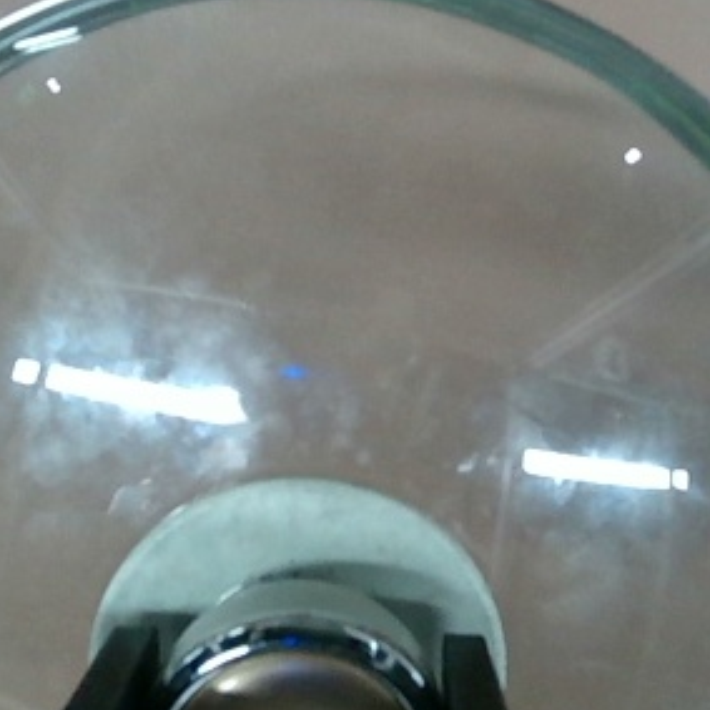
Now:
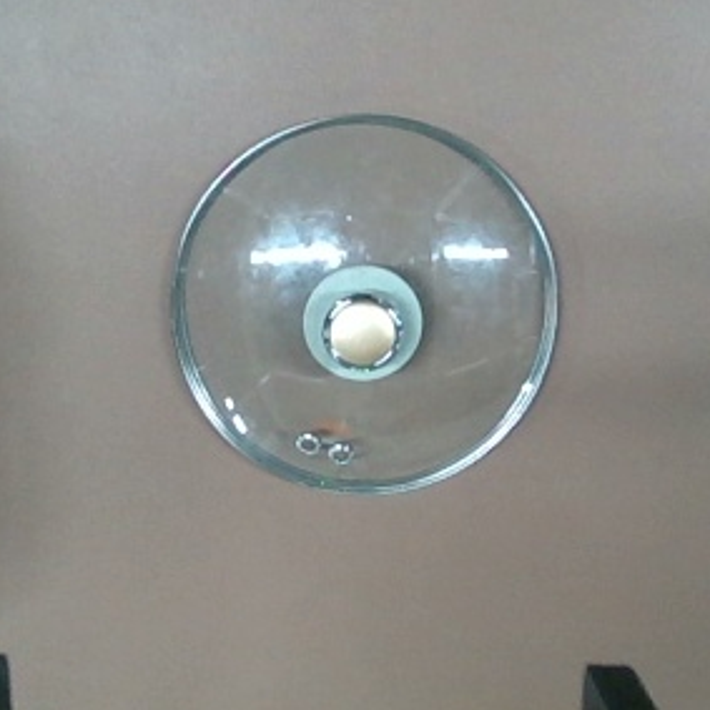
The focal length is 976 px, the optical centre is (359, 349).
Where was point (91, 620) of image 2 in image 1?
out of view
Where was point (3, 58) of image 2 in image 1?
out of view
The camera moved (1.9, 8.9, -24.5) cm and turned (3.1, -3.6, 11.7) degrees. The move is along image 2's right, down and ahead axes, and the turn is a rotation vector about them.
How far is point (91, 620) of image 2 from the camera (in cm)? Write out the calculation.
Match in image 1: out of view, so can't triangulate
Depth: about 66.2 cm
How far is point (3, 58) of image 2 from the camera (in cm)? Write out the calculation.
Match in image 1: out of view, so can't triangulate
Depth: about 58.1 cm
